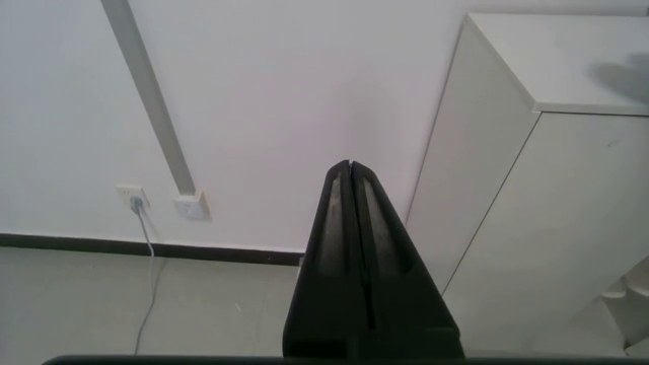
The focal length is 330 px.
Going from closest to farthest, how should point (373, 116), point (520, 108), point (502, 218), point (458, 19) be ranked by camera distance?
point (520, 108) < point (502, 218) < point (458, 19) < point (373, 116)

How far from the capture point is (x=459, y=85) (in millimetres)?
574

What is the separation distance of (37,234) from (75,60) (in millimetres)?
776

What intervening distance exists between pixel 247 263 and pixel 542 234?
0.885 metres

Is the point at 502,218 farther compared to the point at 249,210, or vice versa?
the point at 249,210

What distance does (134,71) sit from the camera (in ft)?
2.173

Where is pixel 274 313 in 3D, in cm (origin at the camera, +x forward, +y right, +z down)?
(102.6, -15.2, 38.9)

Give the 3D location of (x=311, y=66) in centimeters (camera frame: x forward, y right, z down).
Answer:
(65.1, -2.3, -23.7)

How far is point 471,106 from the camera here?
52.7 cm

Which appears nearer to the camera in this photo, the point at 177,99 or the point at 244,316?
the point at 177,99

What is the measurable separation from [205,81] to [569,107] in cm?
62.1

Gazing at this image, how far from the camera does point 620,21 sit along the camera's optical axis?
20.17 inches

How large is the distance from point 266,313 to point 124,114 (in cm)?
67.8

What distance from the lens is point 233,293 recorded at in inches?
41.93

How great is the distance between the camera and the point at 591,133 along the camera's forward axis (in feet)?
1.186

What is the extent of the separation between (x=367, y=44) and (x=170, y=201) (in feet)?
2.269

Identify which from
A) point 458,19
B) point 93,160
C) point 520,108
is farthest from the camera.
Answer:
point 93,160

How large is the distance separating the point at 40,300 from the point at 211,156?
79.2 cm

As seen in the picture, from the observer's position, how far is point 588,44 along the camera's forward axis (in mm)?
444

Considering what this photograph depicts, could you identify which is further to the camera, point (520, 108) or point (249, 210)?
point (249, 210)

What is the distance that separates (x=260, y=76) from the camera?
67.1 centimetres

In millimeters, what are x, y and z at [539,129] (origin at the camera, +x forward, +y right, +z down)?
(363, 237, -64)

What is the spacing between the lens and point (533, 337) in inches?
30.04
